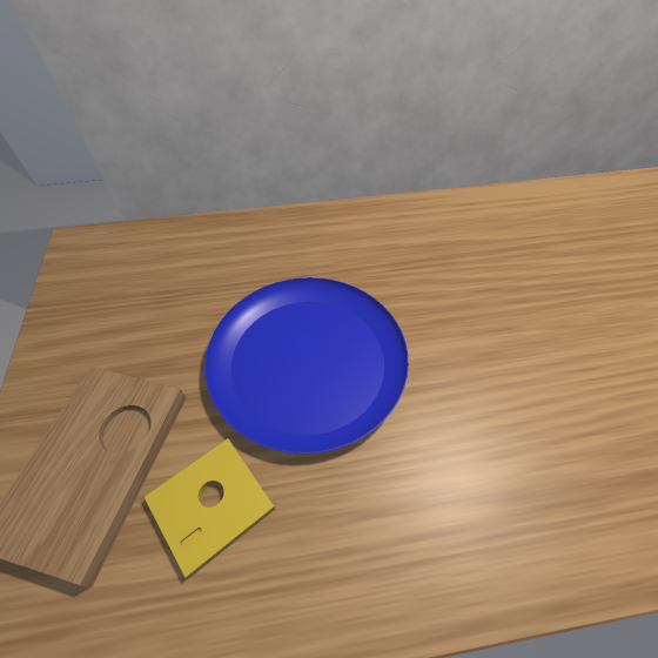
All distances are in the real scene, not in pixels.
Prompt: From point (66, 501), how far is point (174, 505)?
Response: approximately 86 millimeters

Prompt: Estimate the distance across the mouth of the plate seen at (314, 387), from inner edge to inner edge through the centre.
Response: approximately 203 millimeters

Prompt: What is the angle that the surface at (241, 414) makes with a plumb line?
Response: approximately 67°

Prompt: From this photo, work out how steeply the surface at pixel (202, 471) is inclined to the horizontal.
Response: approximately 0°

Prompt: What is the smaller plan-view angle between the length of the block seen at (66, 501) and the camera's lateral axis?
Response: approximately 75°

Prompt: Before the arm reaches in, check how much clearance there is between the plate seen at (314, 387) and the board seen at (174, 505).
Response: approximately 11 millimeters

